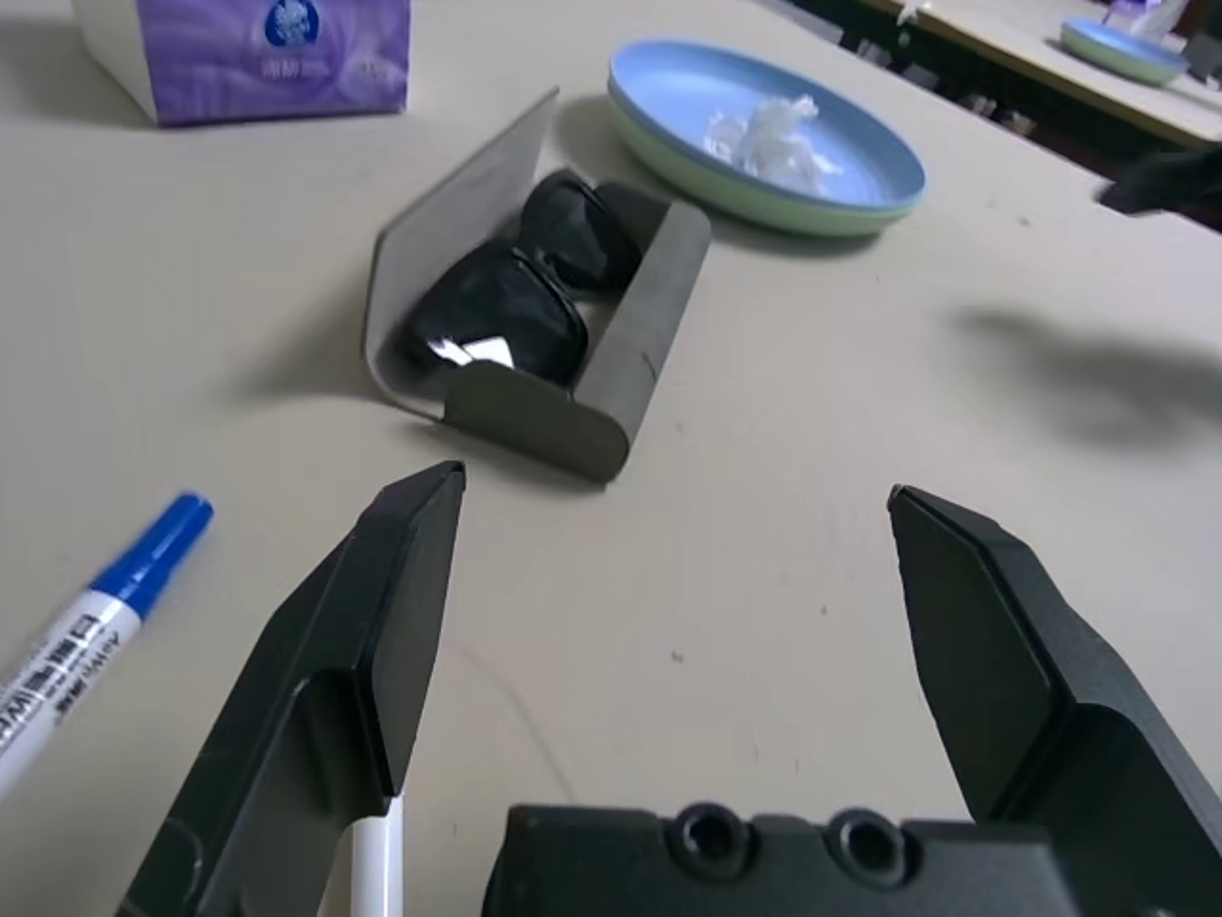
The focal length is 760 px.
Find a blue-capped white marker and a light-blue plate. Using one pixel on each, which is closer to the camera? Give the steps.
Blue-capped white marker: pixel (104, 619), depth ≈ 15.4 cm
Light-blue plate: pixel (1089, 39), depth ≈ 136.5 cm
Compare the depths: 15.4 < 136.5
Closer to the camera: blue-capped white marker
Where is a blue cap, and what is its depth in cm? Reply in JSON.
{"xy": [138, 577], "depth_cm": 16.4}
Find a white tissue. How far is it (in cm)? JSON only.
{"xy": [766, 144], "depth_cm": 38.9}
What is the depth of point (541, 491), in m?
0.23
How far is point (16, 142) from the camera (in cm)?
28.2
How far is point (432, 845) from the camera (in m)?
0.15
